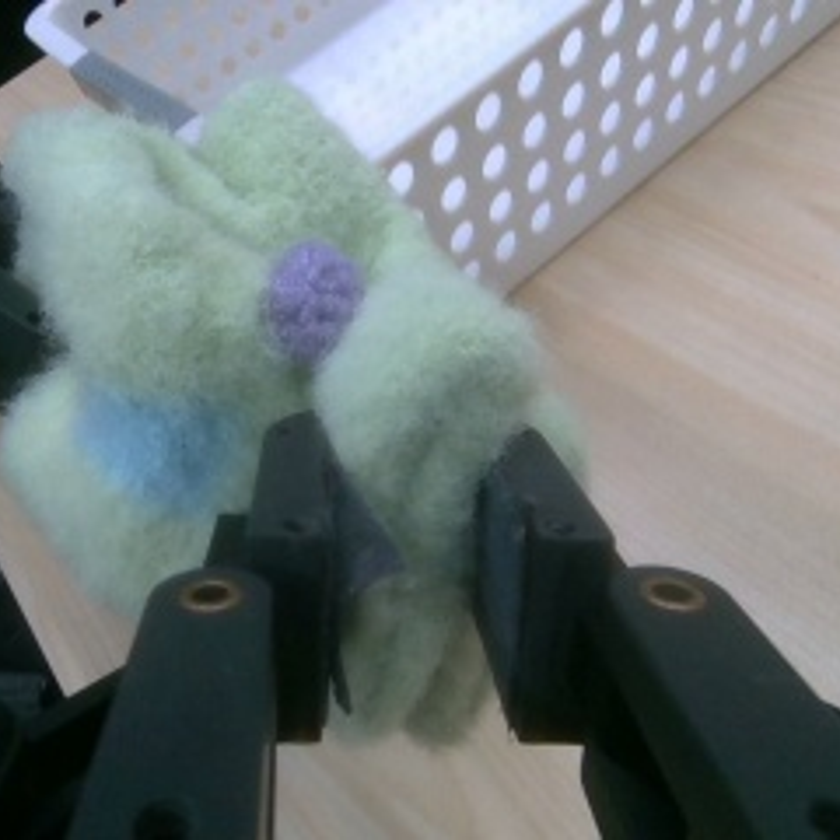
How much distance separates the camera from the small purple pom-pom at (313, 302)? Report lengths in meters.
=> 0.094 m.
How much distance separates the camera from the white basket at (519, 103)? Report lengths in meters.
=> 0.192 m.
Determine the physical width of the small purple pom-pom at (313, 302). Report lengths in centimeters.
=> 1.1 cm.
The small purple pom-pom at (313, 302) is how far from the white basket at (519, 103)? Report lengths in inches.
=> 5.0 in.
